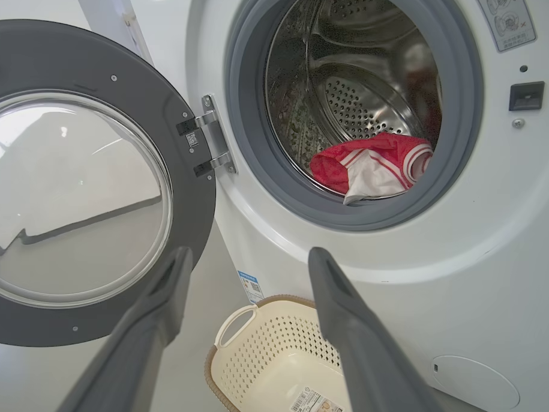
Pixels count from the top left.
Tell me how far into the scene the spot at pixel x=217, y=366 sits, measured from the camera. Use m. 0.461
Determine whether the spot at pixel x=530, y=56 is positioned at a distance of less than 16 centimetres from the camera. no
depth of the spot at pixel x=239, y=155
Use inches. 18.5
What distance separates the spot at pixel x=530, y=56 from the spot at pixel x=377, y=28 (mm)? 351
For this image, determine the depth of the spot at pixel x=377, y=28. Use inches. 20.2
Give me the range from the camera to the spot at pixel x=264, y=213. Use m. 0.504
